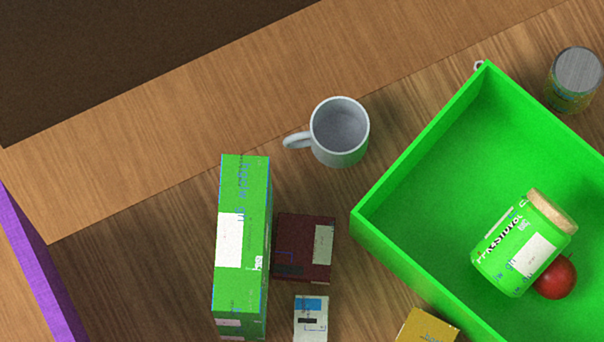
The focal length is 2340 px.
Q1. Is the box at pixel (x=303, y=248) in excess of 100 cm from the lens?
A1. yes

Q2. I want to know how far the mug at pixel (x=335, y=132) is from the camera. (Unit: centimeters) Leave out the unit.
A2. 309

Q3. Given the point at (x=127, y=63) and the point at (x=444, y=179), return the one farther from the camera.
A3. point at (x=127, y=63)

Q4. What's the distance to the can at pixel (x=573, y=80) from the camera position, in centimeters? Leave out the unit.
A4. 298

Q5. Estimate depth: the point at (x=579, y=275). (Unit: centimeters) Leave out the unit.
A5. 305

